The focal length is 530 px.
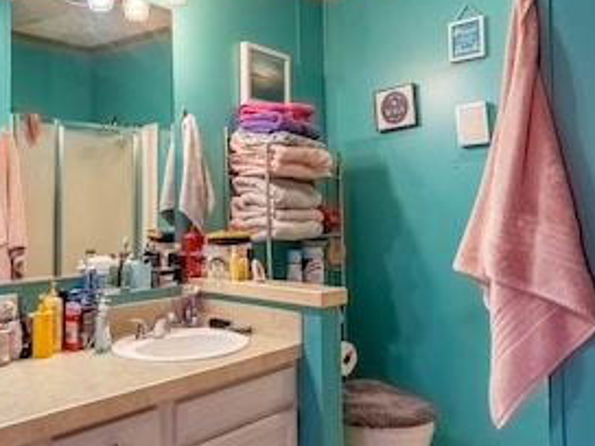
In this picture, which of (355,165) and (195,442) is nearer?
(195,442)

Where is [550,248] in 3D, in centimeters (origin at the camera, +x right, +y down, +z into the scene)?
(43, 4, 106)

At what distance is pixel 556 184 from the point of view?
1066 mm

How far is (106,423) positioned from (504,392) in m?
0.86

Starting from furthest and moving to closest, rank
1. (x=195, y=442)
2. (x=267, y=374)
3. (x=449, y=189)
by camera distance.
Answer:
(x=449, y=189) → (x=267, y=374) → (x=195, y=442)

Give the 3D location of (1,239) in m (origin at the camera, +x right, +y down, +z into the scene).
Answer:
(-0.96, 0.05, 1.54)

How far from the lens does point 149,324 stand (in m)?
1.95

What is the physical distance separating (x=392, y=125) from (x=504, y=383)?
6.08 feet

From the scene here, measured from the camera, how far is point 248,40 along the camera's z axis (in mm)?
2542

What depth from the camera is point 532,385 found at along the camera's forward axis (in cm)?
110

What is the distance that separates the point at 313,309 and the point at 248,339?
0.83 ft

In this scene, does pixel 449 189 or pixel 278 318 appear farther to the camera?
pixel 449 189

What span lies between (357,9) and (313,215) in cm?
118

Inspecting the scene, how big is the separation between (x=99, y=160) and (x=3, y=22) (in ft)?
1.94

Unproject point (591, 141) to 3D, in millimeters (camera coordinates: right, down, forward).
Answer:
(503, -152, 1069)

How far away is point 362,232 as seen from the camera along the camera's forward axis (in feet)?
9.57

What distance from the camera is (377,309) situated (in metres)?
2.88

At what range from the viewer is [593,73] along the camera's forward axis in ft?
3.47

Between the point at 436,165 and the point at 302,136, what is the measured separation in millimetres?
641

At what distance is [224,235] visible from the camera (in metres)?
2.20

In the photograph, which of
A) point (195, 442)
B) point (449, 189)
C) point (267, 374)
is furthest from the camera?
point (449, 189)

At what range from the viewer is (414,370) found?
2.77 m
